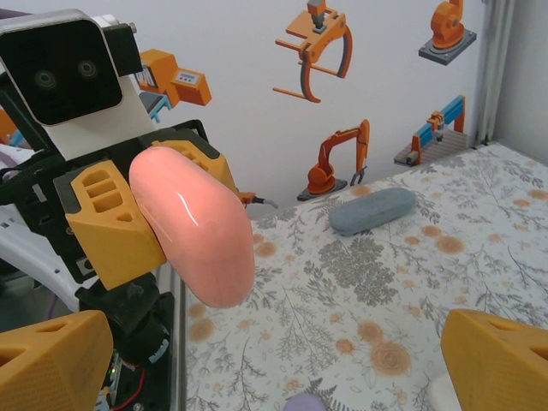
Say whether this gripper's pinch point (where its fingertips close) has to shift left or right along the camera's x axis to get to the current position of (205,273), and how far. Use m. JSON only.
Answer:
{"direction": "left", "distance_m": 0.020}

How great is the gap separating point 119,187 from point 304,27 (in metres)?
0.576

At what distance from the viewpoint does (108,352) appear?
3.71 inches

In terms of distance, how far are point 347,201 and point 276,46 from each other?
0.326 metres

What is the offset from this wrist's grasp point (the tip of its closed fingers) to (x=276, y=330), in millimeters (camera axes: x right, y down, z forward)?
(1, 143, 380)

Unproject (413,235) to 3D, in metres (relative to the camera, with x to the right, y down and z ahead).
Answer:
(0.232, 0.052, 0.565)

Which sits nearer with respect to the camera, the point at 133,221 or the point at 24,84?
the point at 133,221

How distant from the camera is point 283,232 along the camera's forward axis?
65.0cm

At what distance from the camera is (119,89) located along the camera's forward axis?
0.169m

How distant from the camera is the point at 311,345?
44.3 cm

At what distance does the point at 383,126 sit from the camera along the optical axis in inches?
29.50

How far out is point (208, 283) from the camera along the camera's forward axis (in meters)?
0.099

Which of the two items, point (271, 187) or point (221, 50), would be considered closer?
point (221, 50)

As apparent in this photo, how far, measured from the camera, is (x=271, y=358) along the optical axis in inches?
17.35

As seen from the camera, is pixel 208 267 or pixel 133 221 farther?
pixel 133 221

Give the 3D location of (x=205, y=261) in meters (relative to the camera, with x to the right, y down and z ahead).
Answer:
(-0.019, 0.016, 0.094)

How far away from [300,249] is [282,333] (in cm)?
16.8

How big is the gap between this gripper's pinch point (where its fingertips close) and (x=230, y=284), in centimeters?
1.9

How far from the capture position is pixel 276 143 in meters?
0.715

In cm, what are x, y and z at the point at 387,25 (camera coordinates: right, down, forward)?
(21.4, -34.2, 63.7)

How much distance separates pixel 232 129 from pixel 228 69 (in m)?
0.114

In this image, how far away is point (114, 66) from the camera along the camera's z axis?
0.535 feet

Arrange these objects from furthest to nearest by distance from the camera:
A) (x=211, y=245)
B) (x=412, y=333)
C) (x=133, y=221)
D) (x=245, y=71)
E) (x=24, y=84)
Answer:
(x=245, y=71) → (x=412, y=333) → (x=24, y=84) → (x=133, y=221) → (x=211, y=245)

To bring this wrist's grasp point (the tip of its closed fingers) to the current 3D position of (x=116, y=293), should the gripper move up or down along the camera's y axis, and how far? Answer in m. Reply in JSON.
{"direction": "down", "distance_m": 0.071}

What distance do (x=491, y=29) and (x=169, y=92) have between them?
0.649 m

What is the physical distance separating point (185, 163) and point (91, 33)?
9.1cm

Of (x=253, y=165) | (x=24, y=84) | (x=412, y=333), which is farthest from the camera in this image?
(x=253, y=165)
